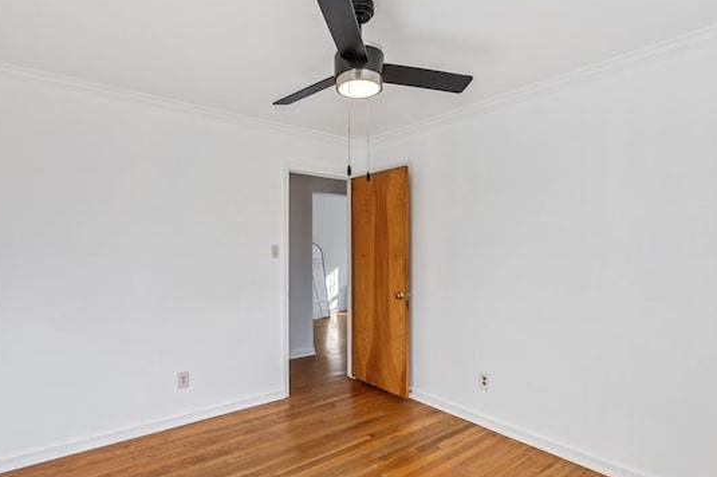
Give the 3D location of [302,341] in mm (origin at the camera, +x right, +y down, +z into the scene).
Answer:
(-699, 1264, 5048)

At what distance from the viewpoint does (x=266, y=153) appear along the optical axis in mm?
3545

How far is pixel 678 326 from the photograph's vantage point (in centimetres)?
221

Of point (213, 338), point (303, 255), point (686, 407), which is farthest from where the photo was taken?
point (303, 255)

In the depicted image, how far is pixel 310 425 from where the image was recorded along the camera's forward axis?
3060 mm

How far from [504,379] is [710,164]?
1764 mm

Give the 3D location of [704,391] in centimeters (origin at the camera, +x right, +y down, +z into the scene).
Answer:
(173, 77, 213)

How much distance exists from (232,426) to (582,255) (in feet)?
8.80

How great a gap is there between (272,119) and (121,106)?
1125 mm

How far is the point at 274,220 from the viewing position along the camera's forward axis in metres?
3.58

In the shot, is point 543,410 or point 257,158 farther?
point 257,158

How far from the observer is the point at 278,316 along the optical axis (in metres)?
3.59

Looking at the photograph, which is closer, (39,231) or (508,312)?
(39,231)

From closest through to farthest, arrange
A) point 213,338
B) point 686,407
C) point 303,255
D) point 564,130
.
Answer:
point 686,407
point 564,130
point 213,338
point 303,255

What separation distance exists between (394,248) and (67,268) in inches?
95.3

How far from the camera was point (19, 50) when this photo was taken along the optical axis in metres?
2.21

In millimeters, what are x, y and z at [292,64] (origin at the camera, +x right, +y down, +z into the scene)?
(-391, -1020, 2461)

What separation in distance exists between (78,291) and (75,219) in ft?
1.54

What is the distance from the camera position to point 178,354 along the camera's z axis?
3037 millimetres

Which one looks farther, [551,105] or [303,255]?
[303,255]

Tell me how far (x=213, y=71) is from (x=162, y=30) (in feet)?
1.62

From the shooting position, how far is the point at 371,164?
4.11m

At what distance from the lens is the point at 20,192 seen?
2443 millimetres
